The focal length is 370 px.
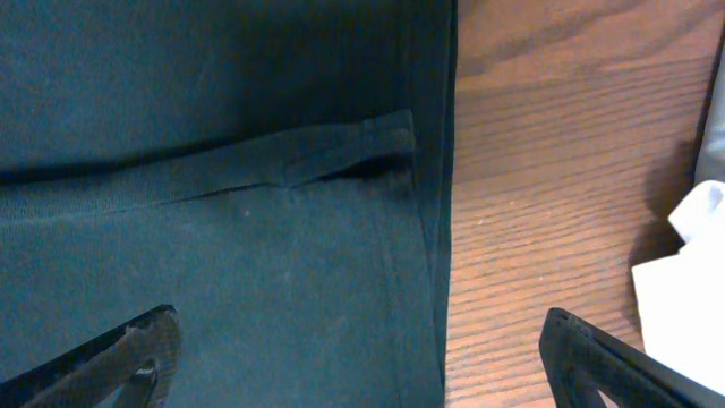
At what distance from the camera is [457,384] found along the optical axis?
172 mm

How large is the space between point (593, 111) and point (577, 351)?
11.6 centimetres

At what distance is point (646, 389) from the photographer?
2.44 inches

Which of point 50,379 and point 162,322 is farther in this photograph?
point 162,322

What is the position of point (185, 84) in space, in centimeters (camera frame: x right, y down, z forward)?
(-6.6, -4.5, 13.9)

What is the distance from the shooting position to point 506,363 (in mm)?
172

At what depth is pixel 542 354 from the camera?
3.80 inches

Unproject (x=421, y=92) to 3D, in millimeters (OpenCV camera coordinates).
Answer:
(25, -44, 147)

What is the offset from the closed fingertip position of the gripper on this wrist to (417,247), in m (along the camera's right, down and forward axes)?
(0.025, -0.016, 0.062)

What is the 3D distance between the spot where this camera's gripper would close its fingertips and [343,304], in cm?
6.5

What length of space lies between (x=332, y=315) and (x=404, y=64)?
4.27 inches

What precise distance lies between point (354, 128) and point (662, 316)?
0.503ft

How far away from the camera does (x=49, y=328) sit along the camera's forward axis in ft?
0.487

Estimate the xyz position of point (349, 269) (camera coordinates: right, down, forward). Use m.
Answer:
(-0.004, 0.028, 0.156)

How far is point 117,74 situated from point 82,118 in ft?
0.071

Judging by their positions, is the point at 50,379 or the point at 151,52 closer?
the point at 50,379

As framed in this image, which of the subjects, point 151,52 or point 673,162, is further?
point 673,162

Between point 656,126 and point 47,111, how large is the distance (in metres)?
0.247

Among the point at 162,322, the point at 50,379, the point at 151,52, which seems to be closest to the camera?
the point at 50,379

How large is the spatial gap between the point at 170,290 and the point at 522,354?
0.160 meters

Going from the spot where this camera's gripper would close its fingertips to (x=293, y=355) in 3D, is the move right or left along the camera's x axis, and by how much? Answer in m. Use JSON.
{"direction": "left", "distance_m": 0.028}

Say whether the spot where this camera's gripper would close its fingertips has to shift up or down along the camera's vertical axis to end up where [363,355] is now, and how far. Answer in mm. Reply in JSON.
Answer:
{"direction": "down", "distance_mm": 33}

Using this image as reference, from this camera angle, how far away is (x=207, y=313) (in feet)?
0.504

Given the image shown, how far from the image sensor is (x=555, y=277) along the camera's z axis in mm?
167

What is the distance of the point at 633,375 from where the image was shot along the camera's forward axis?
64 millimetres

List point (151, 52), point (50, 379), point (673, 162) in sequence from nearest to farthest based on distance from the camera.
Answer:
point (50, 379) < point (151, 52) < point (673, 162)

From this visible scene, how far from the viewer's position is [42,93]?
13.4cm
